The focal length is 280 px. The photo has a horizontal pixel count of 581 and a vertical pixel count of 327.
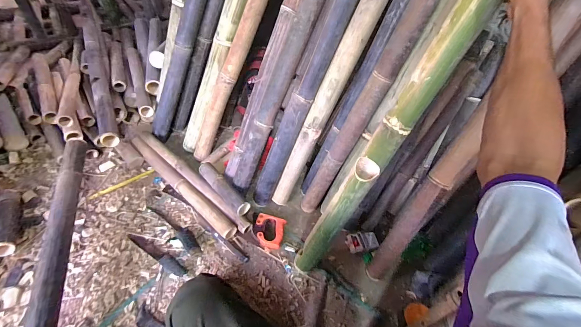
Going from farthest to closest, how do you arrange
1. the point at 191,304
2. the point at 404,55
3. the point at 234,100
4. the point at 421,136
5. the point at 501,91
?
1. the point at 234,100
2. the point at 421,136
3. the point at 404,55
4. the point at 191,304
5. the point at 501,91

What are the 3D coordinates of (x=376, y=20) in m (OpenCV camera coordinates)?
(0.222, -0.371, 0.740)

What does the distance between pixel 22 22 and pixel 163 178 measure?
179.7 cm

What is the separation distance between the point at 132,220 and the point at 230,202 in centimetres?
35.2

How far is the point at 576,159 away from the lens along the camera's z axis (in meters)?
0.693

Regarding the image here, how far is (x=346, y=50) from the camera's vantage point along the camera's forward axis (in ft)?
2.583

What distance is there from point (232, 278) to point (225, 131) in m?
0.686

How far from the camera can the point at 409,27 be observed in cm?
65.0

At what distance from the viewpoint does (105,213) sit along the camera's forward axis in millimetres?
1000

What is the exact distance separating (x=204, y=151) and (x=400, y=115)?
0.810 metres

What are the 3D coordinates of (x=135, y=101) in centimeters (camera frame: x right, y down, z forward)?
(-67.0, -26.7, 123.4)

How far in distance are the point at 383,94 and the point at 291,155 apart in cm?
36.2

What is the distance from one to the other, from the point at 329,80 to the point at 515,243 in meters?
0.670

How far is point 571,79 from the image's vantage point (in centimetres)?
71.6

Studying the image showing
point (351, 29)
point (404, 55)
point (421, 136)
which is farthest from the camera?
point (421, 136)

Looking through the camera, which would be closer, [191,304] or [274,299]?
[191,304]

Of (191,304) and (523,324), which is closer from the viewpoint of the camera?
(523,324)

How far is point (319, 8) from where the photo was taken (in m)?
0.779

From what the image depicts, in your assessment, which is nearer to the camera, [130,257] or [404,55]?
[404,55]

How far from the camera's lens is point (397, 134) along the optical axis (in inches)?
24.43

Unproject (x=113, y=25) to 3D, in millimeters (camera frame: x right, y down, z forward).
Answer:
(-1211, -945, 1944)

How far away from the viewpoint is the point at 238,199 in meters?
0.970

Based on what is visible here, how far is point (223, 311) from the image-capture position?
42.6cm
